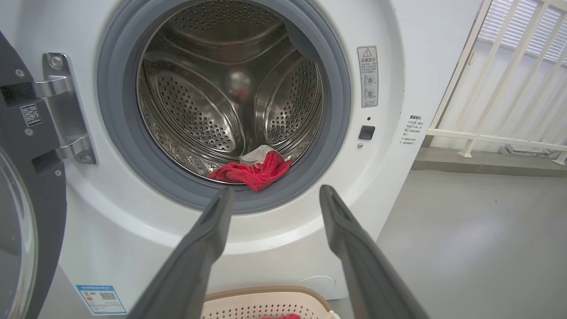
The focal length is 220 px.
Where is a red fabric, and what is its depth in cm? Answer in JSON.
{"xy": [258, 174], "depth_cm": 39.8}
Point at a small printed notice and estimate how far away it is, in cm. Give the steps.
Position in the image: (366, 51)
Edges: (366, 46), (371, 106)
Size in pixels = √((371 - 366)² + (106 - 46)²) = 60 px
Actual size ≈ 8.2 cm
Distance from the camera = focal length · actual size / size in pixels = 220 · 8.2 / 60 = 30.1 cm
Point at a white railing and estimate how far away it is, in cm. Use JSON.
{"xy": [502, 107], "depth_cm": 146.6}
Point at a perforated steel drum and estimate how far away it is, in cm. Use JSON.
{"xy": [231, 85], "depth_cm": 61.7}
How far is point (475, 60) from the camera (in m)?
1.300
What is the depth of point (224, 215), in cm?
9.0
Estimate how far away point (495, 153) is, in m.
1.685
